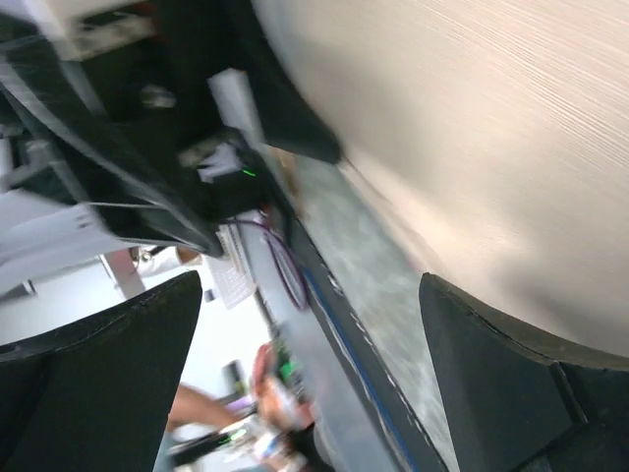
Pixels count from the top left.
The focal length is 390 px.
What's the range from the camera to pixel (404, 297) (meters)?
0.241 m.
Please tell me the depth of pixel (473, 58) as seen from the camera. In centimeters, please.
13.0 cm.
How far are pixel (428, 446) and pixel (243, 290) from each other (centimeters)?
86.4 cm.
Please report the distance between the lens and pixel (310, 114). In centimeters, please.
22.8 cm.
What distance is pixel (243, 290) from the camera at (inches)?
43.0 in.
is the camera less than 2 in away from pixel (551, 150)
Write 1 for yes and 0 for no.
0
